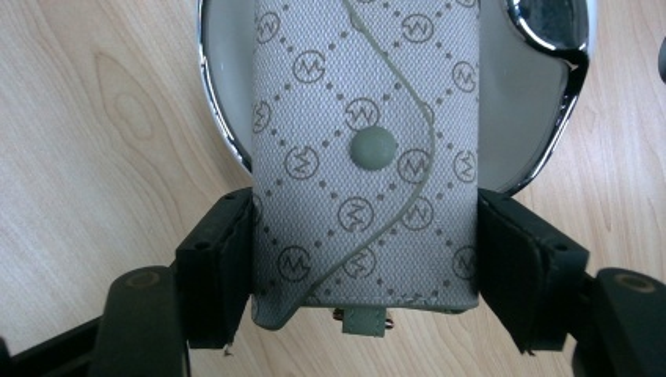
Input: Quick one: depth of the spot at x=388, y=212, in centimeters? No need to be exact. Digits only.
Output: 8
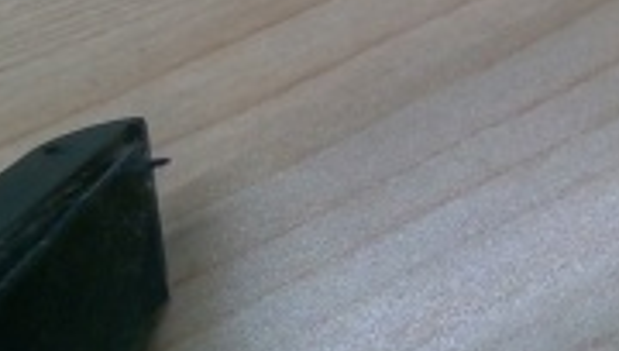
Input: Quick one: depth of the spot at x=42, y=321, in centimeters? No need to be exact. Digits only.
Output: 7
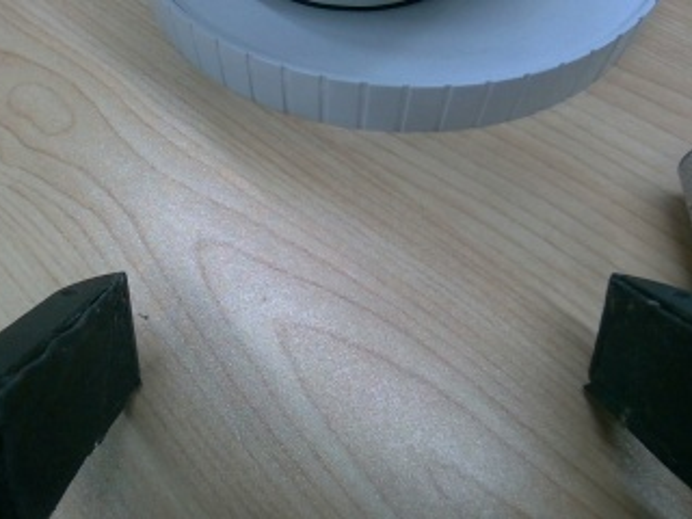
Input: Quick one: depth of the spot at x=236, y=72, in centimeters? No need to be exact. Digits only.
Output: 12
